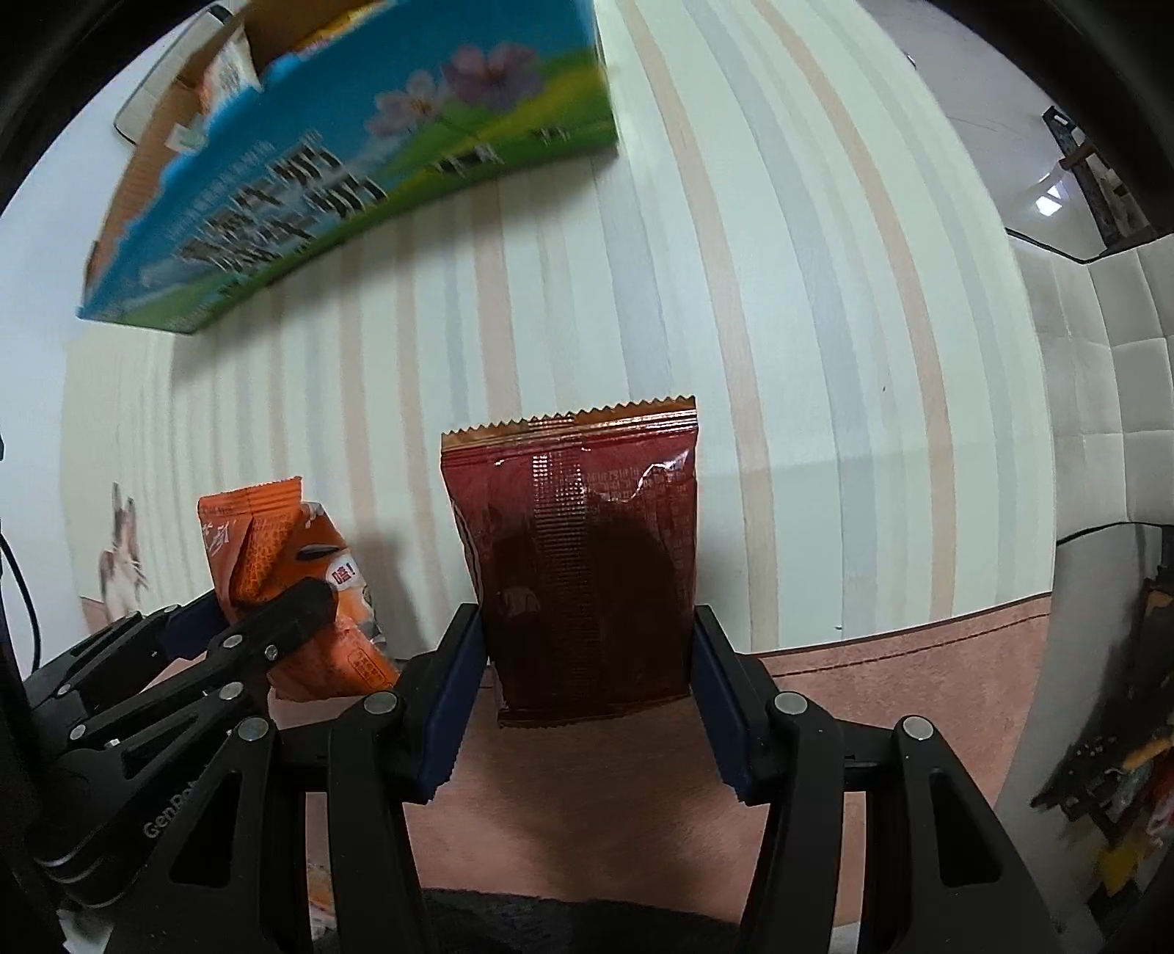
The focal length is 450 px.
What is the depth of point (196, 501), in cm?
24.5
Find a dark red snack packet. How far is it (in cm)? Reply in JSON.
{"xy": [587, 556], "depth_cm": 10.5}
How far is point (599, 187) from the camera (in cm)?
16.6
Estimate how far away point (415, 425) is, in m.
0.192
